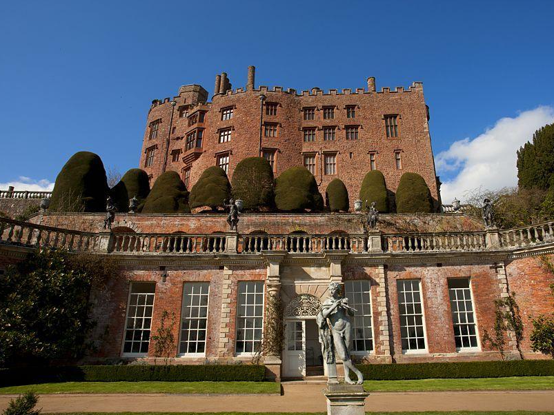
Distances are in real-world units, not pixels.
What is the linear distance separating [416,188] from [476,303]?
15.1 meters

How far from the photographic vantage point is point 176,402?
10.2 meters

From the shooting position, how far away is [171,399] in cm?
1070

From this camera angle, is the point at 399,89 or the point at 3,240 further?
the point at 399,89

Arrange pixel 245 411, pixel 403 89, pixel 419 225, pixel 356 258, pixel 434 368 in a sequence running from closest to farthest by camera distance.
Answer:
pixel 245 411
pixel 434 368
pixel 356 258
pixel 419 225
pixel 403 89

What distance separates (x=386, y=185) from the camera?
1253 inches

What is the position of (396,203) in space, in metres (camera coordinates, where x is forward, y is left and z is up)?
(30.08, -9.71, 0.38)

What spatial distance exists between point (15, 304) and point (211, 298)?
21.8ft

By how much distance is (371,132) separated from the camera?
116 feet

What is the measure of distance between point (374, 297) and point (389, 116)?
24.6 m

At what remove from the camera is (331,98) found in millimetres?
37331

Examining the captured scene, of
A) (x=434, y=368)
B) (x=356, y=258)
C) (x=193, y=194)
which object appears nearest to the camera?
(x=434, y=368)

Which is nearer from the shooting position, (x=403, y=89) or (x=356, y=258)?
(x=356, y=258)

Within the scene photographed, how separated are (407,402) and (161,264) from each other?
1083 centimetres

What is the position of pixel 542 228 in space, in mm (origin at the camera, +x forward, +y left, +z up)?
(14721, -10840, -855)

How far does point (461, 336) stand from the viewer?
15.1 m

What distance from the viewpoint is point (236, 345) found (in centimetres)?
1542

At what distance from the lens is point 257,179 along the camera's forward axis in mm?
28917

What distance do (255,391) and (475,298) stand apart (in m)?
9.88

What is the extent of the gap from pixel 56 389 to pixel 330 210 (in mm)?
22741

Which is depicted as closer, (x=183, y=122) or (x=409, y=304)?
(x=409, y=304)

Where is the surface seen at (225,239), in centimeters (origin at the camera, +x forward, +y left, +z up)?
(1725, 230, -143)

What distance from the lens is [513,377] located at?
12.8m
